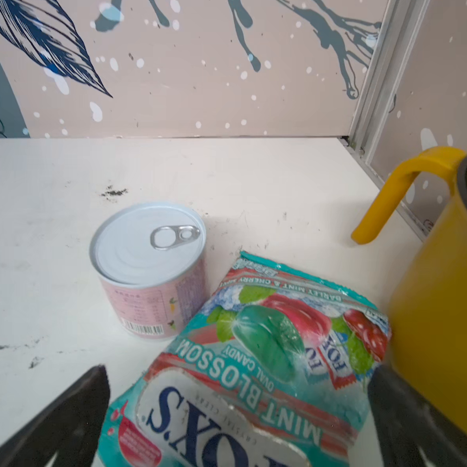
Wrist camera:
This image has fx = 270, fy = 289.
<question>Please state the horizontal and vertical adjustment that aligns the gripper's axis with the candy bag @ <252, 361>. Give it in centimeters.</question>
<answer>It's 0.7 cm right and 3.9 cm down.</answer>
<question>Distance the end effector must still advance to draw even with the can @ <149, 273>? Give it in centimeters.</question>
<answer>Looks like 6.6 cm.</answer>
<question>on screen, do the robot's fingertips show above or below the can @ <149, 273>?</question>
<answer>The robot's fingertips appear below the can @ <149, 273> in the frame.</answer>
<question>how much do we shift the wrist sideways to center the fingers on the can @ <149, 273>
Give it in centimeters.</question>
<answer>About 5.3 cm left.</answer>
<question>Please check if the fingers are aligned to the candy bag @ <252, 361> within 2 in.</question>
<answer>Yes</answer>
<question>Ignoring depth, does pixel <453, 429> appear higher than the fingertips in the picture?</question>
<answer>No.</answer>
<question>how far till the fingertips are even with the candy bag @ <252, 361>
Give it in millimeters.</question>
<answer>38 mm forward.</answer>
